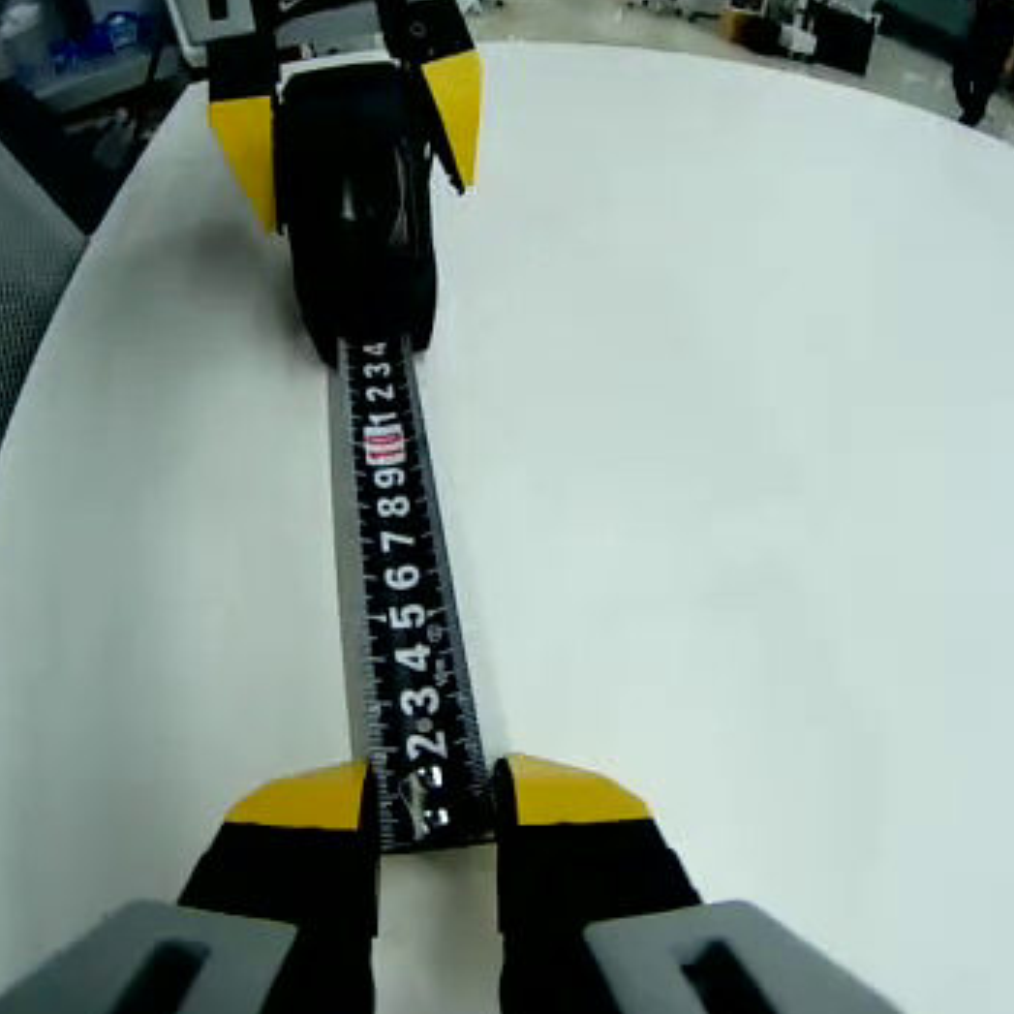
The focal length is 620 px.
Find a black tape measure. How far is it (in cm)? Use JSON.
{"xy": [428, 759], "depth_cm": 11.5}
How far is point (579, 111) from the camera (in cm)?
34.5
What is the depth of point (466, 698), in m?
0.123
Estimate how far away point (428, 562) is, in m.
0.146
